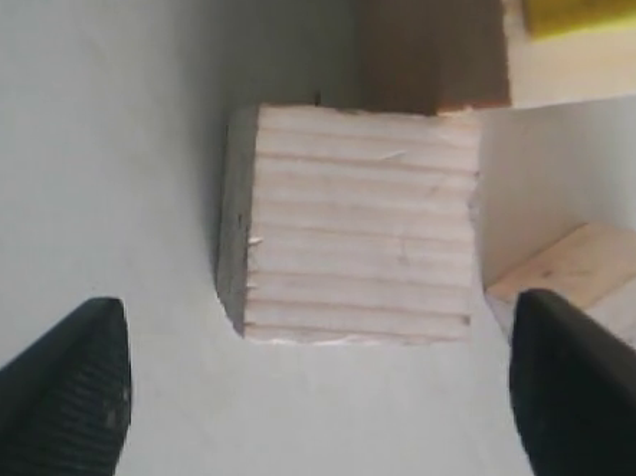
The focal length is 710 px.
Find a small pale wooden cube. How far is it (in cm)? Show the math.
Position in the image: (348, 233)
Endpoints: (351, 112), (351, 341)
Size in the image = 341 - 112 = 229 px
Physical size: about 4.8 cm
Distance from the camera = focal length * physical size / size in the image = 710 * 4.8 / 229 = 14.9 cm
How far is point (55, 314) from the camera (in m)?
0.182
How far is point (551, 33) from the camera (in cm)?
11.8
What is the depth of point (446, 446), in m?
0.207
